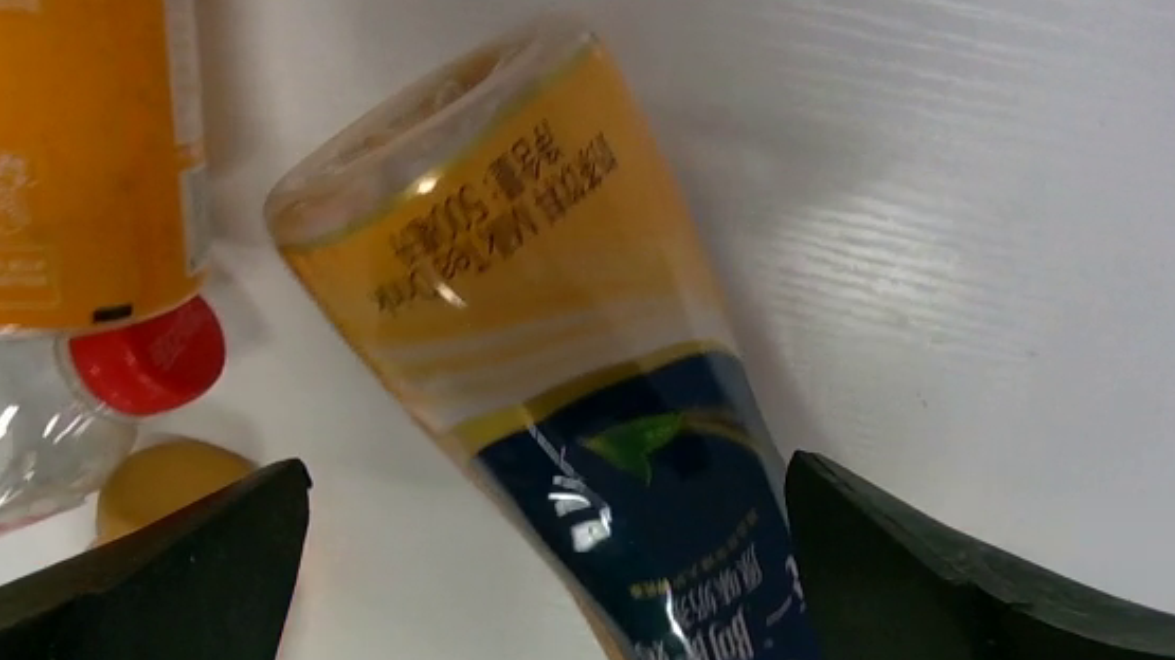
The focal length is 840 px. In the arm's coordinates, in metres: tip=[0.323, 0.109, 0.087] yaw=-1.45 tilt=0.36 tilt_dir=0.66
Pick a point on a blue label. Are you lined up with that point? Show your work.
Blue label: pixel (653, 506)
Spot straight below the gripper: (546, 471)
Gap right in the picture ≈ 0.019 m
Gap up in the picture ≈ -0.007 m
Picture right, in the arm's axes = (cos(yaw), sin(yaw)) = (cos(-1.45), sin(-1.45)) = (0.121, -0.993)
Picture up, in the arm's axes = (-sin(yaw), cos(yaw)) = (0.993, 0.121)
Move = gap right × picture right + gap up × picture up = 0.019 × (0.121, -0.993) + (-0.007) × (0.993, 0.121) = (-0.005, -0.020) m
Goal = tip + move = (0.323, 0.109) + (-0.005, -0.020) = (0.318, 0.089) m
Length of the move = √((-0.005)² + (-0.020)²) = 0.021 m
Lined up (within 0.02 m)? 0.021 ≥ 0.02, so no
